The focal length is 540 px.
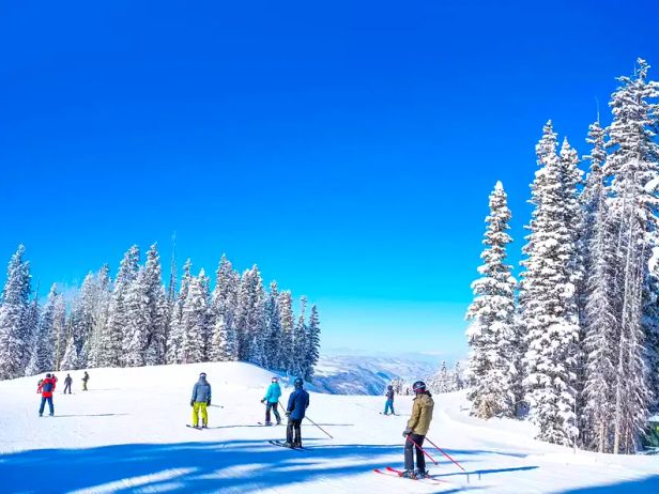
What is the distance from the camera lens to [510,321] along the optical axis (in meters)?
36.3

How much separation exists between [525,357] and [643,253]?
8.67 metres

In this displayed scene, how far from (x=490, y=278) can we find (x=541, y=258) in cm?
475

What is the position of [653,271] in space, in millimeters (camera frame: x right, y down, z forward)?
(9218, 685, 15040)

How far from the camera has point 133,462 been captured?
1317cm

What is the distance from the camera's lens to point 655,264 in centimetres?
1490

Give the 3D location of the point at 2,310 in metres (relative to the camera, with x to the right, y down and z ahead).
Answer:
(-40.27, 7.85, 67.70)

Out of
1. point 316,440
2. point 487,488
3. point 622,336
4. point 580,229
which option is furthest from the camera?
point 580,229

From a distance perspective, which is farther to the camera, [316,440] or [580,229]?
[580,229]

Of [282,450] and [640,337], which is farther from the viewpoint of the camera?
[640,337]

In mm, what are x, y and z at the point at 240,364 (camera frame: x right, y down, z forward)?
(-9791, 12868, 59470)

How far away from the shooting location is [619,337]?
30602mm

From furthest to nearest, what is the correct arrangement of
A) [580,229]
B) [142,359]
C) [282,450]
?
[142,359]
[580,229]
[282,450]

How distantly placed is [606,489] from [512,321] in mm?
25826

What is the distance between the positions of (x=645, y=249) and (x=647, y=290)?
8.19ft

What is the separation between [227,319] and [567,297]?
56052mm

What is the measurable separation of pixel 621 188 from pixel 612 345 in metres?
9.26

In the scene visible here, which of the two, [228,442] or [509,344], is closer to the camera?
[228,442]

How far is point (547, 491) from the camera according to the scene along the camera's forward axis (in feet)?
36.2

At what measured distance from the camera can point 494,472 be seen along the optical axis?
13.4 meters

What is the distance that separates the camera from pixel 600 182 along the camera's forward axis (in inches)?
1354

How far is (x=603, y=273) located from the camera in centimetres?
3055

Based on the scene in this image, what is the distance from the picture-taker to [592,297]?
3076 centimetres
